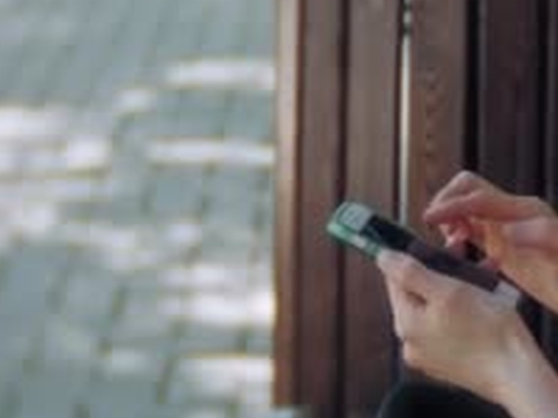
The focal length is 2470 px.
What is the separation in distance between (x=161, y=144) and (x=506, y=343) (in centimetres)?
491

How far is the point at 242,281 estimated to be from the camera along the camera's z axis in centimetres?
592

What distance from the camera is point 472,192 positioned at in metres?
2.42

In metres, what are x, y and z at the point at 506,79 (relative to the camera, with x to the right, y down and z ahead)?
(0.29, -0.17, 3.17)

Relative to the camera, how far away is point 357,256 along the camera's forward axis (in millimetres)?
3374

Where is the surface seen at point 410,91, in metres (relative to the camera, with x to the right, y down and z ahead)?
(0.17, -0.15, 3.23)

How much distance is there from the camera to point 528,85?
3.17 meters

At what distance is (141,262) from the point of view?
6.04 metres

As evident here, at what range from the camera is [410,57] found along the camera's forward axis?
3.22 meters

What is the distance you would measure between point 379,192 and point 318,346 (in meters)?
0.28

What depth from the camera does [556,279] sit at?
2408 millimetres

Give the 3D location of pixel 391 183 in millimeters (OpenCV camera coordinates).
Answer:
(149, -33, 3284)

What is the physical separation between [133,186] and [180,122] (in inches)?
25.3

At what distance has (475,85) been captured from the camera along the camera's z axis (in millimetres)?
3189

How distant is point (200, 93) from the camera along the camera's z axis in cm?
751
